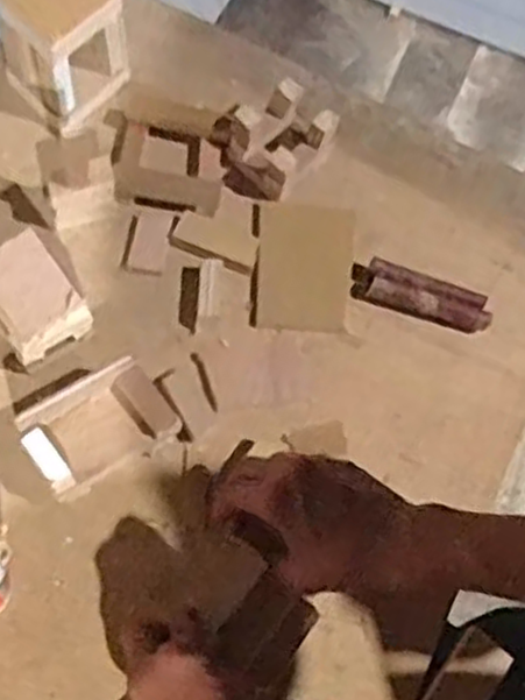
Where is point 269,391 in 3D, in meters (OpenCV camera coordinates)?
(0.005, 0.033, 0.678)

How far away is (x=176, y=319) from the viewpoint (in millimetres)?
695

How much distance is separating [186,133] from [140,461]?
0.913 ft

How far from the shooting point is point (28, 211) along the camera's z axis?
0.719m

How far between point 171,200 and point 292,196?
0.102 meters

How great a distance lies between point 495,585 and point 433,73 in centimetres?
145.9

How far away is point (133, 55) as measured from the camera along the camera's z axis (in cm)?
80.0

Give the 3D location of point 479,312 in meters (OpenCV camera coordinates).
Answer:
(0.169, -0.027, 0.705)

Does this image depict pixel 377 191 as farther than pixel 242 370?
Yes

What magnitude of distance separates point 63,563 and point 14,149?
34.9 cm

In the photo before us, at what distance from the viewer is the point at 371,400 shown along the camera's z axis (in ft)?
2.265

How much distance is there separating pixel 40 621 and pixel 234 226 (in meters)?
0.348

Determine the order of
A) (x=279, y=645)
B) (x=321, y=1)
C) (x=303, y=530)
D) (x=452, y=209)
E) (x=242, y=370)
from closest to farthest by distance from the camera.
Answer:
1. (x=303, y=530)
2. (x=279, y=645)
3. (x=242, y=370)
4. (x=452, y=209)
5. (x=321, y=1)

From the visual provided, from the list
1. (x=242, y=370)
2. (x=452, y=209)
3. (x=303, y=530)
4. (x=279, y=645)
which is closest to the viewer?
(x=303, y=530)

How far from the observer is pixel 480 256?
0.749 metres

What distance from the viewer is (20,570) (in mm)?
602

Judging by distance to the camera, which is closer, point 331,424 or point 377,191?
point 331,424

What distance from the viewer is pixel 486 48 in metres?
1.848

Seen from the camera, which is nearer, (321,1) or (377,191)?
(377,191)

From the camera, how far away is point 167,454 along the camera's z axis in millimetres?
644

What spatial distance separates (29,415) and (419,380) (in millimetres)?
306

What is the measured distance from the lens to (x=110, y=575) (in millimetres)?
611

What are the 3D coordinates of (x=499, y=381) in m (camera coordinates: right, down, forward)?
(0.188, 0.027, 0.709)
